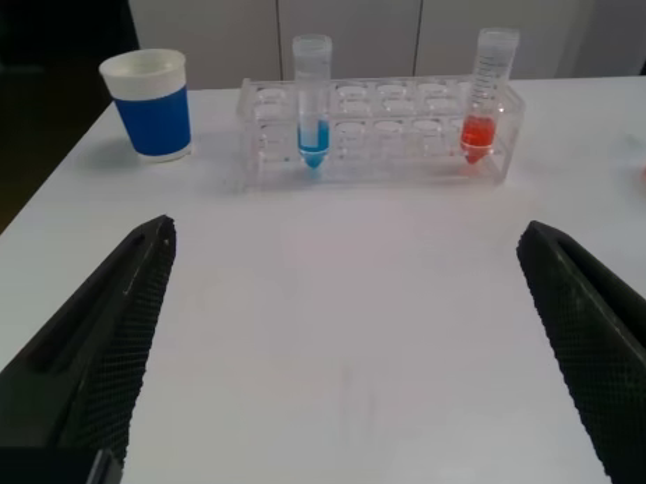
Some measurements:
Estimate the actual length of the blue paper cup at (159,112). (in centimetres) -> About 10.8 centimetres.
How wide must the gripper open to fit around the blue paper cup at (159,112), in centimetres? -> Approximately 6.2 centimetres.
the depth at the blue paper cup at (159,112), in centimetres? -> Roughly 42.2 centimetres.
